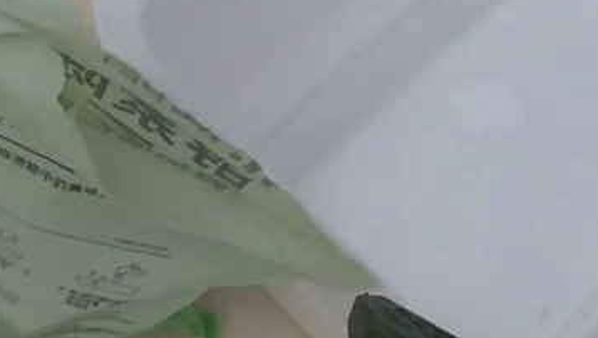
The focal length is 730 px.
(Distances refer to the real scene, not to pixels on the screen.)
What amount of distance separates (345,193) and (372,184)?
0.69 inches

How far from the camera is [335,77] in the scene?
463 mm

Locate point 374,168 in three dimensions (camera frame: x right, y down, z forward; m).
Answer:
(0.042, 0.000, 0.443)

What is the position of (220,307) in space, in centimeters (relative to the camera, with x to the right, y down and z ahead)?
(-4.4, 7.5, 39.1)

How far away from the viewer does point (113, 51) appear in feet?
0.914

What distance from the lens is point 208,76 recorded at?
1.321ft

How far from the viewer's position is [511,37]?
0.504 m

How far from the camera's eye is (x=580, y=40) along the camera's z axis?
0.514m

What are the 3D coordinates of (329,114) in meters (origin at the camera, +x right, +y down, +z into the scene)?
(0.016, -0.032, 0.452)

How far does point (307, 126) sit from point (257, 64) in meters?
0.048

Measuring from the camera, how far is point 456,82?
0.481 metres

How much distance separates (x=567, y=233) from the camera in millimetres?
452

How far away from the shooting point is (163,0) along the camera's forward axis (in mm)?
301

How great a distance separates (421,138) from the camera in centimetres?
45.8
